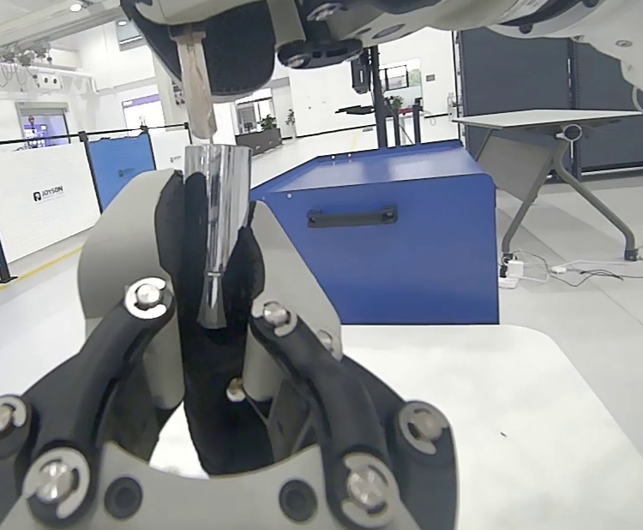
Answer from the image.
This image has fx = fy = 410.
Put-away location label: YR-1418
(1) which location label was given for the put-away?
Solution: The put-away location label is YR-1418.
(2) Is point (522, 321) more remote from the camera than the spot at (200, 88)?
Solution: Yep
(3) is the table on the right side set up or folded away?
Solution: It's set up, standing on its legs with the top out flat.
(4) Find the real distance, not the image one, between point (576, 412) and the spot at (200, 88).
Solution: 516 mm
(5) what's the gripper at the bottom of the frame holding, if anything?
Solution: a shiny silver metal cylinder
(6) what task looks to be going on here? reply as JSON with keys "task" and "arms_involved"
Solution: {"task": "lining up a slim tan piece with the top of a shiny metal cylinder", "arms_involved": 2}
